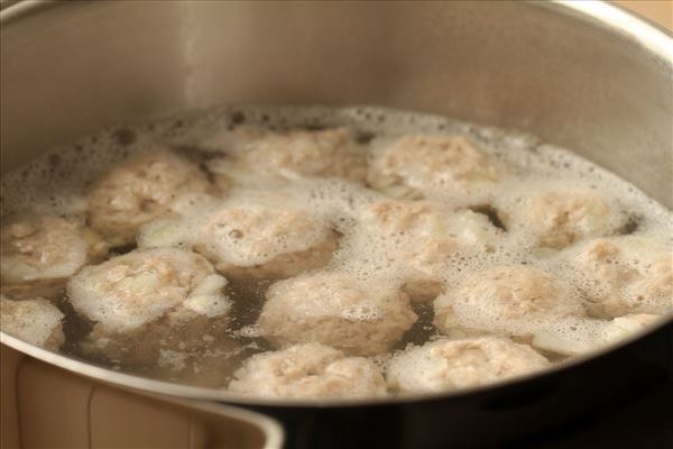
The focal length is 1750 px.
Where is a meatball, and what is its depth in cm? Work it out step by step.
Position in the image: (250, 239)
Opposite edges: (143, 232), (335, 244)
Size in the image = sqrt((335 - 143)^2 + (244 - 232)^2) = 192 px
True size: about 5.0 cm
Distance = focal length * true size / size in the image = 1750 * 5.0 / 192 = 45.6 cm
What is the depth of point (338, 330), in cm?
42.0
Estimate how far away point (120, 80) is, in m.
0.500
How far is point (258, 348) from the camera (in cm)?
42.1
